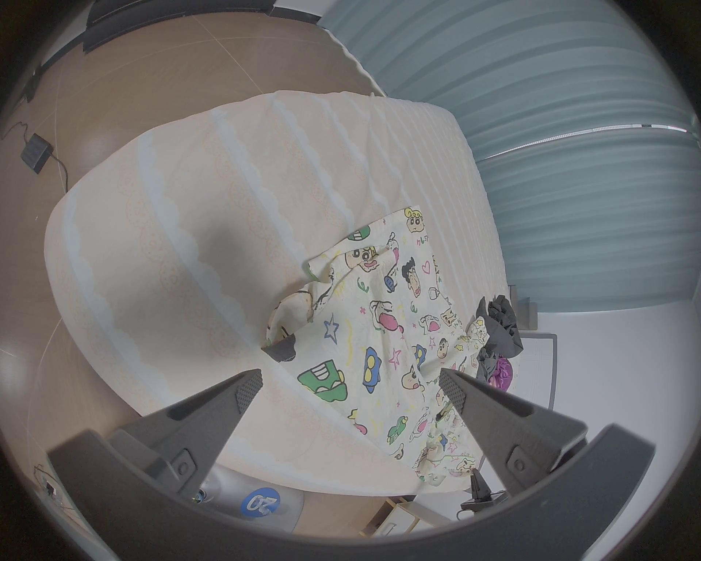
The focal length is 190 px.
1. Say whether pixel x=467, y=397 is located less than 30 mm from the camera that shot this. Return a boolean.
false
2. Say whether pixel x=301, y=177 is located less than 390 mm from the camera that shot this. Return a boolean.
true
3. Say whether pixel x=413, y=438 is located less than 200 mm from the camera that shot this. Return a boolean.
false
